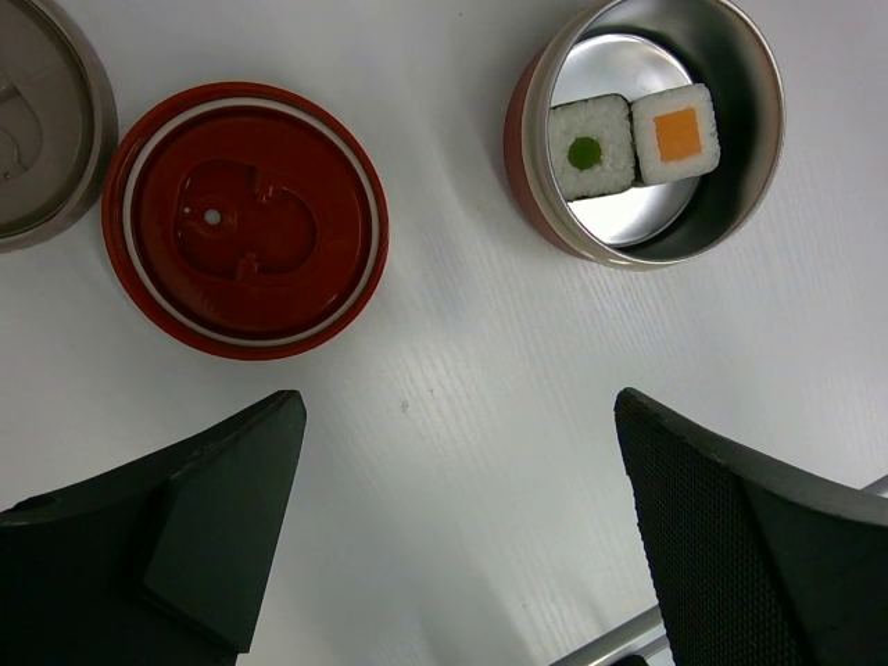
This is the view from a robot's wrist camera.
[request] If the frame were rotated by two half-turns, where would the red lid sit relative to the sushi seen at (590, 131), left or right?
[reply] left
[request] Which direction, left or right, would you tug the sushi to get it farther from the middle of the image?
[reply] right
